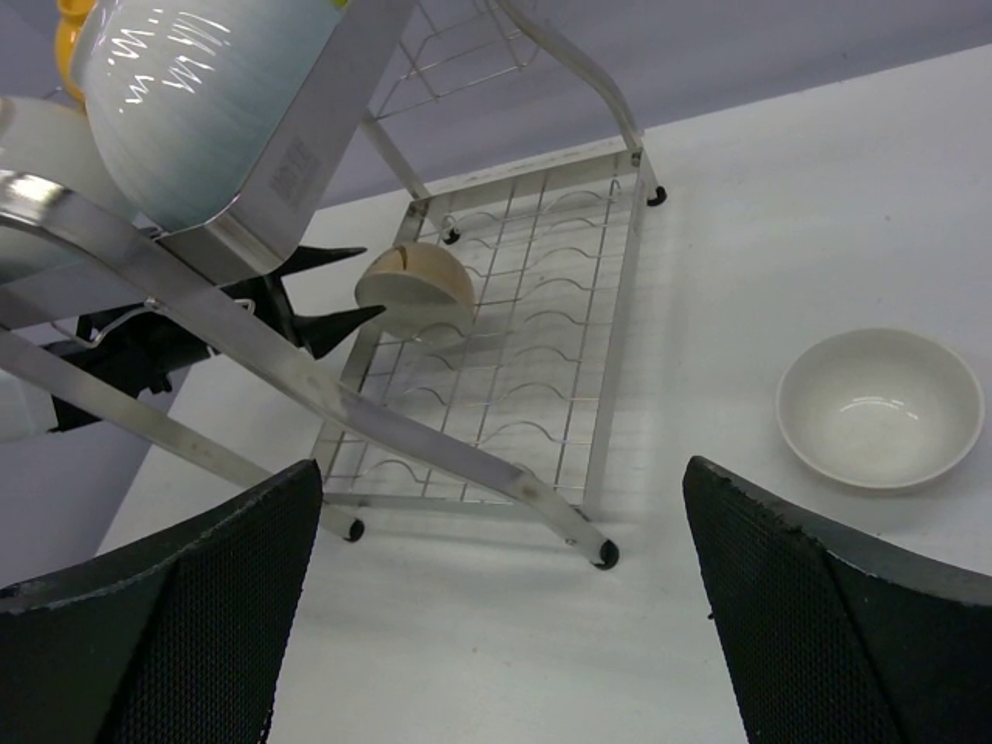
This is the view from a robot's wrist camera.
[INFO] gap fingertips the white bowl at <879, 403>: 388 mm
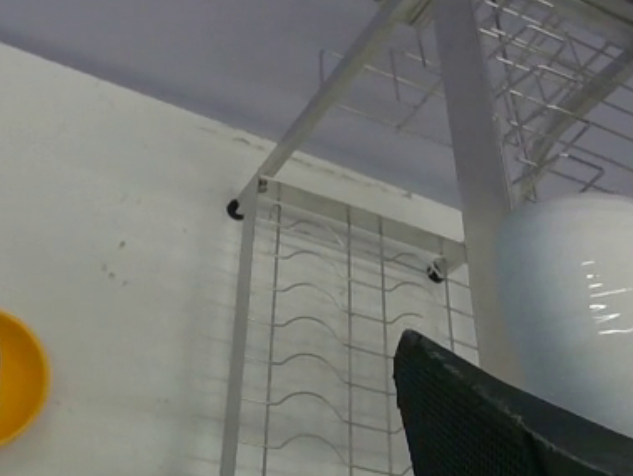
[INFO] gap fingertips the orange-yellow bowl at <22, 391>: 386 mm
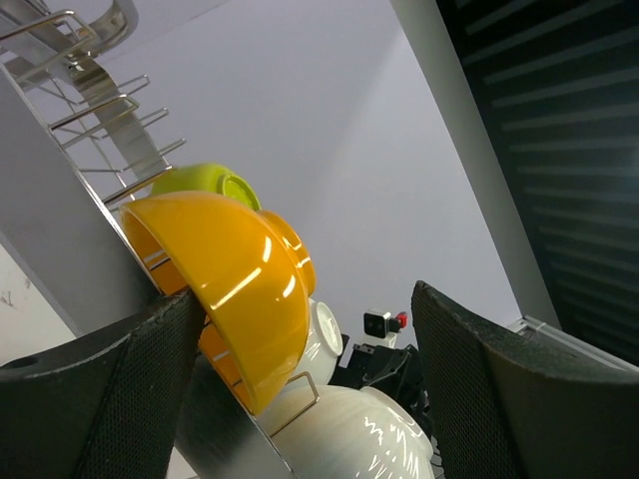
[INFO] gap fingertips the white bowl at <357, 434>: 76 mm
